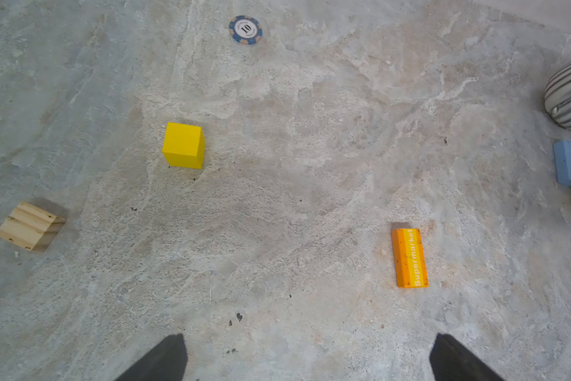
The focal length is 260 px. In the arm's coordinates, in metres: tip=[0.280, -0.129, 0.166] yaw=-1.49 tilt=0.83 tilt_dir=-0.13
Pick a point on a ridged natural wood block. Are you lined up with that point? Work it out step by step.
Ridged natural wood block: at (30, 226)
Where the gripper would land, going straight down: (265, 318)
Offset right in the picture ≈ -0.194 m
Offset up in the picture ≈ 0.069 m
Picture right, in the arm's axes = (cos(yaw), sin(yaw)) = (cos(-1.49), sin(-1.49)) = (0.081, -0.997)
Picture up, in the arm's axes = (-sin(yaw), cos(yaw)) = (0.997, 0.081)
Move = offset right × picture right + offset up × picture up = -0.194 × (0.081, -0.997) + 0.069 × (0.997, 0.081) = (0.053, 0.199) m
Target = tip + move = (0.280, -0.129) + (0.053, 0.199) = (0.333, 0.070) m
Distance to move = √(0.053² + 0.199²) = 0.206 m
Lined up (within 0.02 m)? 0.206 ≥ 0.02, so no
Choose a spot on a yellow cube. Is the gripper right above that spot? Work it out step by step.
Yellow cube: at (183, 145)
Where the gripper would land, going straight down: (265, 318)
Offset right in the picture ≈ -0.085 m
Offset up in the picture ≈ 0.140 m
Picture right, in the arm's axes = (cos(yaw), sin(yaw)) = (cos(-1.49), sin(-1.49)) = (0.081, -0.997)
Picture up, in the arm's axes = (-sin(yaw), cos(yaw)) = (0.997, 0.081)
Move = offset right × picture right + offset up × picture up = -0.085 × (0.081, -0.997) + 0.140 × (0.997, 0.081) = (0.133, 0.096) m
Target = tip + move = (0.280, -0.129) + (0.133, 0.096) = (0.413, -0.033) m
Distance to move = √(0.133² + 0.096²) = 0.164 m
Lined up (within 0.02 m)? 0.164 ≥ 0.02, so no
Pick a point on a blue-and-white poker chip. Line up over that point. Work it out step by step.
Blue-and-white poker chip: at (245, 29)
Where the gripper would land, going straight down: (265, 318)
Offset right in the picture ≈ -0.041 m
Offset up in the picture ≈ 0.312 m
Picture right, in the arm's axes = (cos(yaw), sin(yaw)) = (cos(-1.49), sin(-1.49)) = (0.081, -0.997)
Picture up, in the arm's axes = (-sin(yaw), cos(yaw)) = (0.997, 0.081)
Move = offset right × picture right + offset up × picture up = -0.041 × (0.081, -0.997) + 0.312 × (0.997, 0.081) = (0.308, 0.066) m
Target = tip + move = (0.280, -0.129) + (0.308, 0.066) = (0.588, -0.063) m
Distance to move = √(0.308² + 0.066²) = 0.315 m
Lined up before the move (within 0.02 m)? 0.315 ≥ 0.02, so no
